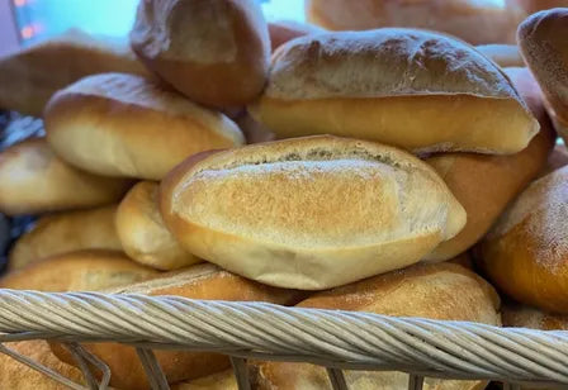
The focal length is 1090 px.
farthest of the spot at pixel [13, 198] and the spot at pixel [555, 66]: the spot at pixel [13, 198]
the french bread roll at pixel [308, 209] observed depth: 22 in
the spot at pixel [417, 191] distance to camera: 23 in
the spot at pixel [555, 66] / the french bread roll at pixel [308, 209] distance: 6 in
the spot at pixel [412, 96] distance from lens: 24 in
